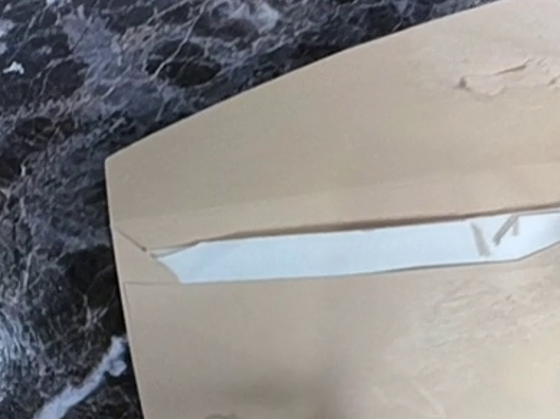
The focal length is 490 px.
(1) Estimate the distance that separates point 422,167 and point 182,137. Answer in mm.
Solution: around 65 mm
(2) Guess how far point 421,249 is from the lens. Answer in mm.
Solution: around 131 mm
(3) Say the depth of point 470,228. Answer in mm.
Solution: around 135 mm
